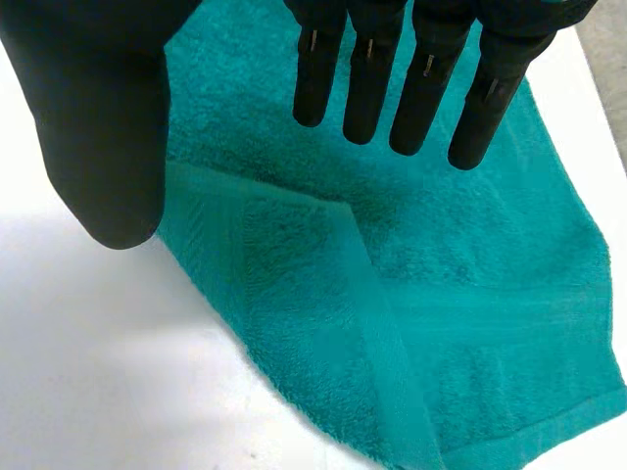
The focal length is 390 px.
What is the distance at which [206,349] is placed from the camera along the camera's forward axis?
0.147m

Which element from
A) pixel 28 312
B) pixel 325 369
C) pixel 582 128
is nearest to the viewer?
pixel 28 312

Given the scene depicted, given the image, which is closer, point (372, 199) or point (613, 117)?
point (372, 199)

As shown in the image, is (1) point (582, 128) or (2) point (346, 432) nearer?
(2) point (346, 432)

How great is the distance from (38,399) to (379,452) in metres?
0.134

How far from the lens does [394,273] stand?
0.692 feet

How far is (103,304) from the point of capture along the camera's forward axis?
134mm

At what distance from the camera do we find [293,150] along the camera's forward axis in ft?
0.646

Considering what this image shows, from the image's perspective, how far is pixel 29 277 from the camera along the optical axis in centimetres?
12.5

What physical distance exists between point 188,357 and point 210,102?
11.4 cm

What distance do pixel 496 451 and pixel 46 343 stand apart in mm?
224

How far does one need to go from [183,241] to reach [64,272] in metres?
0.042

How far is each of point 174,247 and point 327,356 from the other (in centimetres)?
8.1

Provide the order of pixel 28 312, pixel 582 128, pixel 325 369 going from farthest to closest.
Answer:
pixel 582 128
pixel 325 369
pixel 28 312

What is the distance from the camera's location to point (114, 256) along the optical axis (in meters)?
0.139

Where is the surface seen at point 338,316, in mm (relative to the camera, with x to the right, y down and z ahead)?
(13, 39, 180)

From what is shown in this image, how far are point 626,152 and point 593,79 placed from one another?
0.122 metres

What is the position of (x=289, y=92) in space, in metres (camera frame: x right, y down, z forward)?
(-0.011, -0.073, 0.202)

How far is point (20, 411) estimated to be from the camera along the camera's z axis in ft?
0.378

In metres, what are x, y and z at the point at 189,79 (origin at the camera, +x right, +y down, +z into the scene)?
(-0.056, -0.070, 0.178)

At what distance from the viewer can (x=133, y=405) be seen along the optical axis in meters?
0.130

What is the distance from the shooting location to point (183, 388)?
139 mm

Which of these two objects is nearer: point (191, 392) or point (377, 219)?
point (191, 392)
